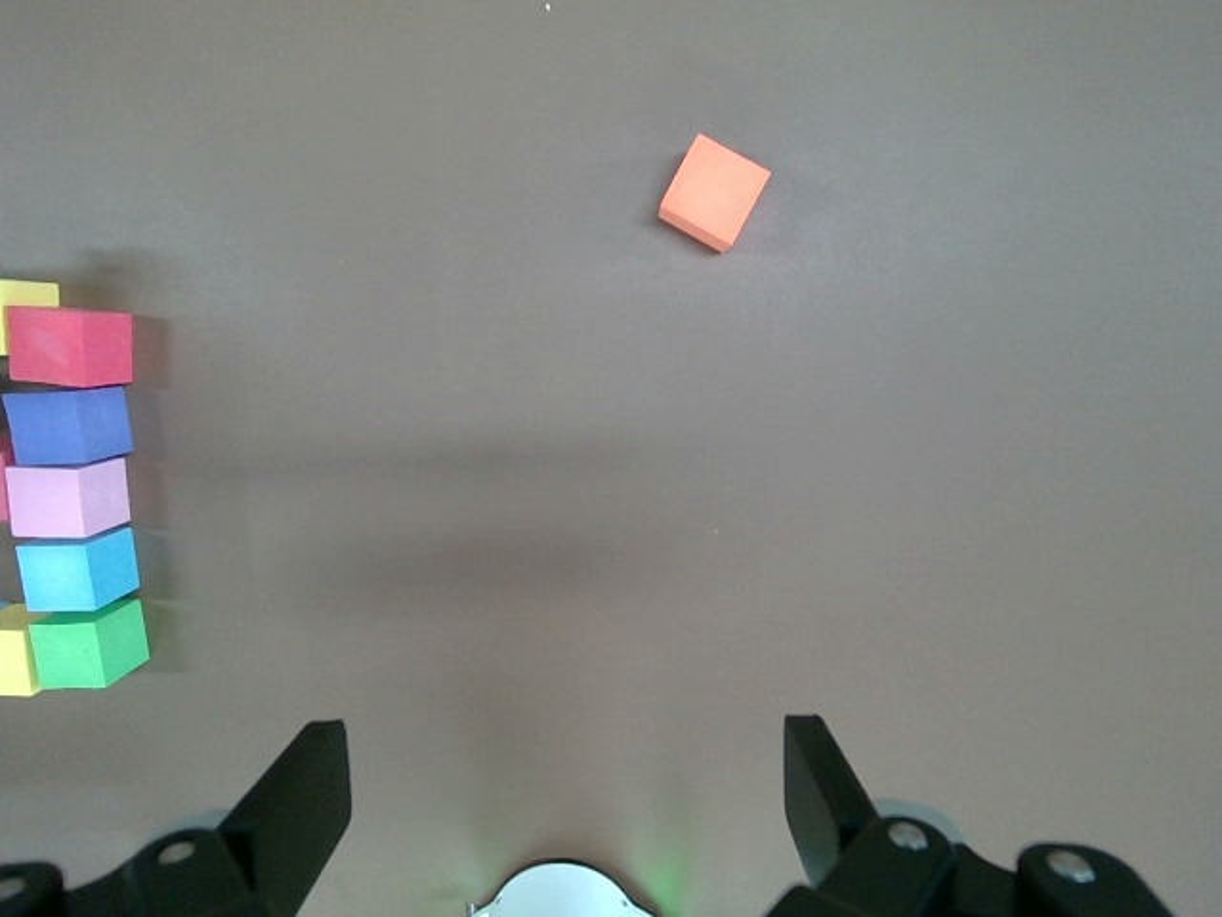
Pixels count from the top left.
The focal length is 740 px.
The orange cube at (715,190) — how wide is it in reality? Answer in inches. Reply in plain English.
The estimated width of the orange cube at (715,190) is 2.4 inches.

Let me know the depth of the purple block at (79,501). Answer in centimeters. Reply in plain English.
The estimated depth of the purple block at (79,501) from the camera is 61.4 centimeters.

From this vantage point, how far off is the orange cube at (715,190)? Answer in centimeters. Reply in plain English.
From where the picture was taken, the orange cube at (715,190) is about 54.8 centimeters away.

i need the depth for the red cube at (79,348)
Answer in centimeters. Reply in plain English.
The depth of the red cube at (79,348) is 58.9 centimeters.

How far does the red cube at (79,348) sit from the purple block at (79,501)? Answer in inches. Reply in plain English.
The estimated distance from the red cube at (79,348) to the purple block at (79,501) is 5.0 inches.

